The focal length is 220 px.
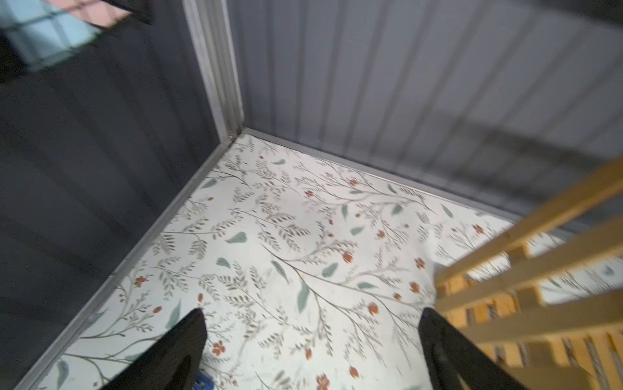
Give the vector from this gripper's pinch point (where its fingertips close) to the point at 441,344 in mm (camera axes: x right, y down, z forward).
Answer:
(47, 0, -17)

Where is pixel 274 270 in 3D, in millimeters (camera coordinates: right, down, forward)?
(-54, 104, 317)

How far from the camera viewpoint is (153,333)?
0.855ft

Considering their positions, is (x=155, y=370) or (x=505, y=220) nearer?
(x=155, y=370)

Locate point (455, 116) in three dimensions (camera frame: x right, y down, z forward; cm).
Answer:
(23.7, -11.9, 35.8)

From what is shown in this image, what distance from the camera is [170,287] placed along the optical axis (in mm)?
290

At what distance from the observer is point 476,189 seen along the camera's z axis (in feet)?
1.462

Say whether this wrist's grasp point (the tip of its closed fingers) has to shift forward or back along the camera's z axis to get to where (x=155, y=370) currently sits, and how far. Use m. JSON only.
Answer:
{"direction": "back", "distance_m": 0.029}

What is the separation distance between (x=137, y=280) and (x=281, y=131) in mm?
358

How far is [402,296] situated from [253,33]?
0.454m

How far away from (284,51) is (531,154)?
0.445 m

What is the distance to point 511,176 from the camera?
40.1 cm

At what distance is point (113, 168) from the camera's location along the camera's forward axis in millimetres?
291

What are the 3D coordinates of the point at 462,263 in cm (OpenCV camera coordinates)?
(19.5, 8.4, 28.1)

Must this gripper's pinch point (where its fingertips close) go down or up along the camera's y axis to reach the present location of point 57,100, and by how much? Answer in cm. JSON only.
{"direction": "up", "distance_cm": 13.9}

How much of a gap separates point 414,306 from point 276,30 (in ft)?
1.463

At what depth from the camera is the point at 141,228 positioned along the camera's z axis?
362 millimetres

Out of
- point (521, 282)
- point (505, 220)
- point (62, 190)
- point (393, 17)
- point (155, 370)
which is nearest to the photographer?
point (155, 370)

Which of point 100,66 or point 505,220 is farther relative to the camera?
point 505,220

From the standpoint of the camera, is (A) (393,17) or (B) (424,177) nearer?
(A) (393,17)

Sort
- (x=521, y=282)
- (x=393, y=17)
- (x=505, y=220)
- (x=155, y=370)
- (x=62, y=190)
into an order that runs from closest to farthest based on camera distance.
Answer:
(x=155, y=370), (x=521, y=282), (x=62, y=190), (x=393, y=17), (x=505, y=220)

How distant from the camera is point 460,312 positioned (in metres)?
0.291

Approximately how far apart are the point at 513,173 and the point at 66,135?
0.652 metres

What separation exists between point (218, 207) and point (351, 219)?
22.6 centimetres

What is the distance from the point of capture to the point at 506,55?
0.285 metres

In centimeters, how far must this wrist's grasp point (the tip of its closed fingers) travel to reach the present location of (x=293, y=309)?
21.8

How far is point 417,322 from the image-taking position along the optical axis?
29.8cm
